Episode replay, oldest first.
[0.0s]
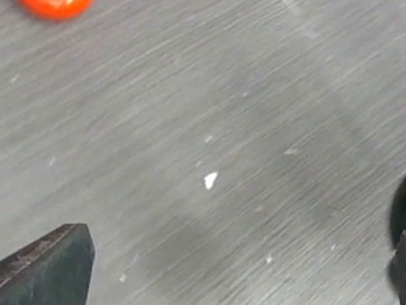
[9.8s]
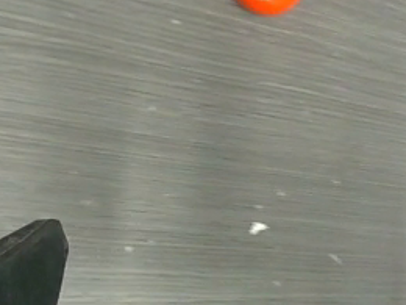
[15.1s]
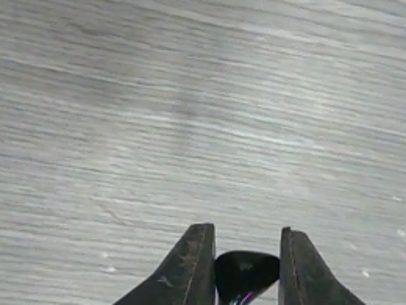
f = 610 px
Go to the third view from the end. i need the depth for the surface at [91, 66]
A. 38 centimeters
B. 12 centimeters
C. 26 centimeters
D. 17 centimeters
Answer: A
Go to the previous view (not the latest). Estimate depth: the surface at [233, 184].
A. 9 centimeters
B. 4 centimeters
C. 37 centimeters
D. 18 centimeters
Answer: C
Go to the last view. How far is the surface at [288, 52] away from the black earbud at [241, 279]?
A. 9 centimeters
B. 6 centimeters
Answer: A
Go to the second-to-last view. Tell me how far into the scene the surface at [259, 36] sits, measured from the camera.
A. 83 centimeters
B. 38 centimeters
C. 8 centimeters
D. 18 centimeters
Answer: B
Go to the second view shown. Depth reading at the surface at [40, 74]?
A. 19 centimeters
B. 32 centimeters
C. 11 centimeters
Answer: B
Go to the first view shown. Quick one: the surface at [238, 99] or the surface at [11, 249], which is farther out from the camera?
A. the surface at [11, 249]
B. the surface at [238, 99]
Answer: B
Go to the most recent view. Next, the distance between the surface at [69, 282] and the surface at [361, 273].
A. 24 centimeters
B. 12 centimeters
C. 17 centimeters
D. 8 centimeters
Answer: B
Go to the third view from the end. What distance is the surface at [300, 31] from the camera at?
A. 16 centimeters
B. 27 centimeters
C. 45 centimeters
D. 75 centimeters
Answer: C
